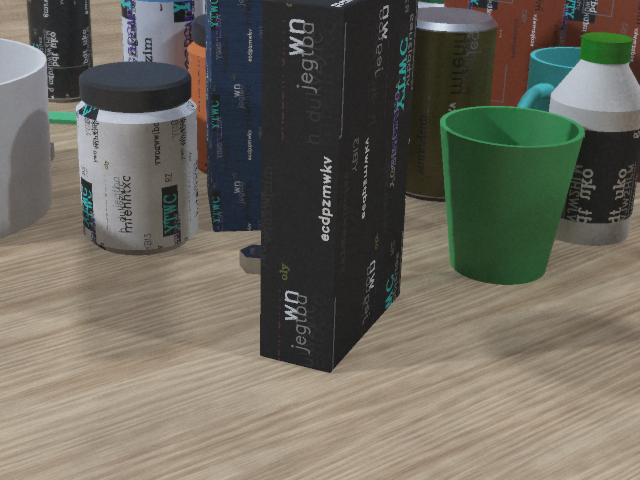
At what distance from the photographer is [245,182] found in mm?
667

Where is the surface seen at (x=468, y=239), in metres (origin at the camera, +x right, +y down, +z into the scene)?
(0.084, 0.000, 0.612)

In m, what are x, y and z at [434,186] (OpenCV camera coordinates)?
(0.078, -0.036, 0.730)

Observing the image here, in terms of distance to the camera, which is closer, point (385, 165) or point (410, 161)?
point (385, 165)

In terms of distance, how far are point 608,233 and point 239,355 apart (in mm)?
268

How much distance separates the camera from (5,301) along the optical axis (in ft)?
1.899

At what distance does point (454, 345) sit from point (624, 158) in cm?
18.9

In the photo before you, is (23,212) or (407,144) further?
(23,212)

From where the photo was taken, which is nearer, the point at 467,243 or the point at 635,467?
the point at 635,467

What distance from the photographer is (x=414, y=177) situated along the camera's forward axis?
733 millimetres

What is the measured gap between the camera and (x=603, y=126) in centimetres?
64.4

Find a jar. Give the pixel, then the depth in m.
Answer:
(137, 157), 0.610 m

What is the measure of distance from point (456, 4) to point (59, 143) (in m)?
0.324

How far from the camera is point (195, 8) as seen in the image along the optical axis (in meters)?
0.785

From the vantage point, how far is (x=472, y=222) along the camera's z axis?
604 millimetres

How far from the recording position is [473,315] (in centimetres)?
57.9

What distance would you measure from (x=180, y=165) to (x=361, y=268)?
0.151 metres

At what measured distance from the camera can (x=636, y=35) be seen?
75.4 centimetres
